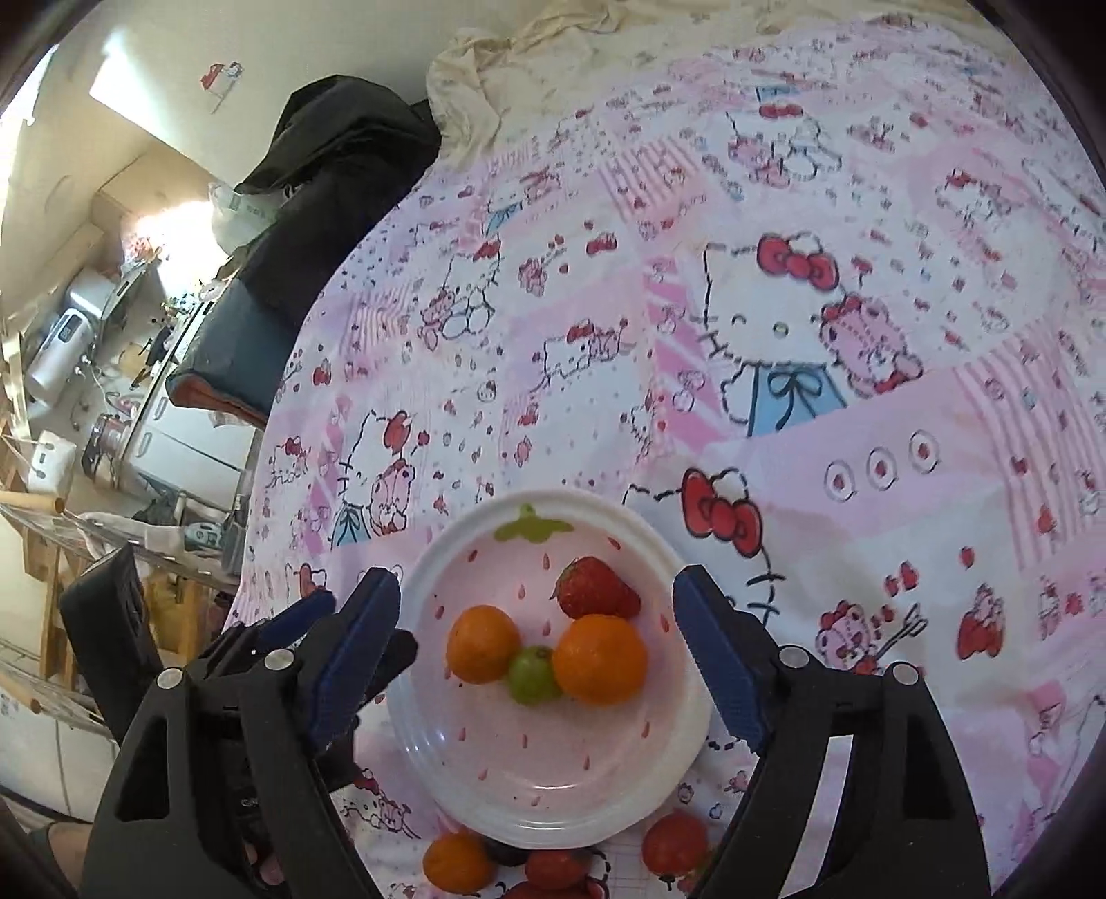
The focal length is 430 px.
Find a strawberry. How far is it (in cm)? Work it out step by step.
Location: (589, 588)
Edge pixels: (555, 587), (630, 587)
Apparent size = 630 − 555 = 75 px
True size ≈ 3.7 cm
Depth = focal length × true size / apparent size = 430 × 3.7 / 75 = 21.2 cm
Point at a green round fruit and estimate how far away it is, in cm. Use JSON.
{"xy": [531, 682], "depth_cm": 18.9}
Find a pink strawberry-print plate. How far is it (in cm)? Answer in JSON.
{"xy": [562, 772], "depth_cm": 18.0}
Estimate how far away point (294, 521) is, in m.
0.36
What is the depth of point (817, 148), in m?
0.20
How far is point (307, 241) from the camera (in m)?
0.60
